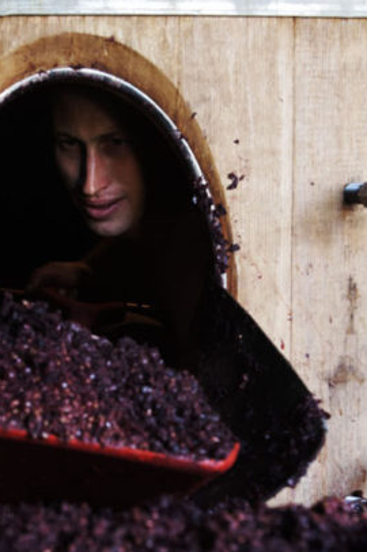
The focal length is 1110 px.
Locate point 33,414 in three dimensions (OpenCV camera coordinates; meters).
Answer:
(-0.24, 0.22, 1.74)

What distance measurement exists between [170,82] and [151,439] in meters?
0.73

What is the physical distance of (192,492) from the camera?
1.86 metres

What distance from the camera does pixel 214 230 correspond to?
7.15 ft

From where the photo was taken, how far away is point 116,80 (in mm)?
2125

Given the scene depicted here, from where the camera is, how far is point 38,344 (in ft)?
6.12

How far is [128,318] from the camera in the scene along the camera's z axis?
2893 mm

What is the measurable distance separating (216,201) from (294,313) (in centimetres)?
27

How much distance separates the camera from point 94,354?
1886mm

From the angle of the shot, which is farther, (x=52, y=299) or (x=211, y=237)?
(x=52, y=299)

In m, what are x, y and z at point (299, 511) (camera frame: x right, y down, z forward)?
(0.17, 0.35, 1.63)

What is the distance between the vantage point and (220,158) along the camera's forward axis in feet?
7.12

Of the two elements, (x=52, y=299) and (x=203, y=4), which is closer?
(x=203, y=4)

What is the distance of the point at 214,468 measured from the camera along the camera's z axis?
5.78 ft

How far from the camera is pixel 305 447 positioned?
1.99 metres

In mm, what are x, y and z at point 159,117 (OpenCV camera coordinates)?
(-47, -296, 2150)

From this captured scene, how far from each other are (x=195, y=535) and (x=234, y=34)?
1.04m

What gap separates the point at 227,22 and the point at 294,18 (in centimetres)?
13

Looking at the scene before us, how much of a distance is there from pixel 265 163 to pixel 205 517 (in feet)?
2.73

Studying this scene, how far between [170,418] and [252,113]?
0.67 meters
